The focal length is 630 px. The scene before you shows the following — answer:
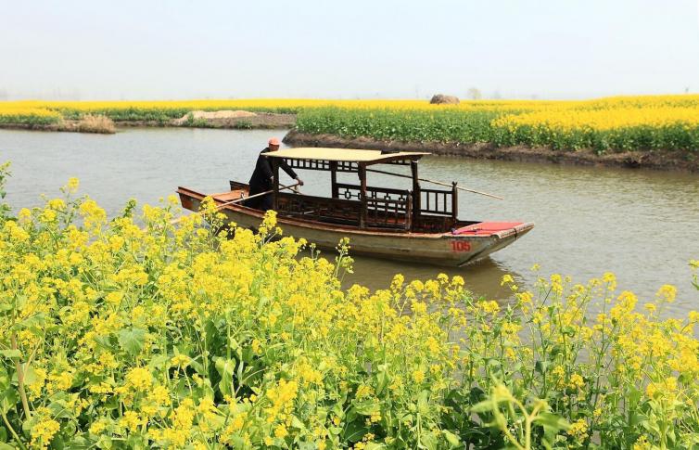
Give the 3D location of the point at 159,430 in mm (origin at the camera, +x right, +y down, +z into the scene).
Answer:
(-897, 970, 3000)

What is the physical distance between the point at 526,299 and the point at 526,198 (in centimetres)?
1368

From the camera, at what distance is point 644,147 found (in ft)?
76.1

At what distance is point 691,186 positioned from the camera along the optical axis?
18.6m

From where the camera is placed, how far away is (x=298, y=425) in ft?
11.2

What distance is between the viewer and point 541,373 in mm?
4145

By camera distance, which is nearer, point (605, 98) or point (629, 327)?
point (629, 327)

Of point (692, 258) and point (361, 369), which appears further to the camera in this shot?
point (692, 258)

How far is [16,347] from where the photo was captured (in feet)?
11.7

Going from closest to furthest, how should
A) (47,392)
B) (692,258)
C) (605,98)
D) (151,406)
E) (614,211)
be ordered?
(151,406) < (47,392) < (692,258) < (614,211) < (605,98)

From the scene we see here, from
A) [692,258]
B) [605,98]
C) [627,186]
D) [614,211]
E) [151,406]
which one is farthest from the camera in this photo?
[605,98]

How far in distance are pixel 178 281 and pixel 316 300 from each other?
100 cm

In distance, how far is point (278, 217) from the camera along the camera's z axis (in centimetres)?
1242

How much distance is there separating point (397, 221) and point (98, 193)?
11.2m

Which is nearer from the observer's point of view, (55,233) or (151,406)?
(151,406)

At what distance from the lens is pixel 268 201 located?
13.2 meters

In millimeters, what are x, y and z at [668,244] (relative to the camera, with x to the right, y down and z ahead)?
(6178, 377, 12258)

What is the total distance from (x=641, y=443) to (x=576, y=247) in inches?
367

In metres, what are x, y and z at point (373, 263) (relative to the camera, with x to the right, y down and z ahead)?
(0.43, 0.70, 11.40)

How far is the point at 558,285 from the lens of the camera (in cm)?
450

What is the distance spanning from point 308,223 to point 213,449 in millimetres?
9005

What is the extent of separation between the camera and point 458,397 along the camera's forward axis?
13.6 feet

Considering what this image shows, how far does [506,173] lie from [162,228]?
18.1 metres
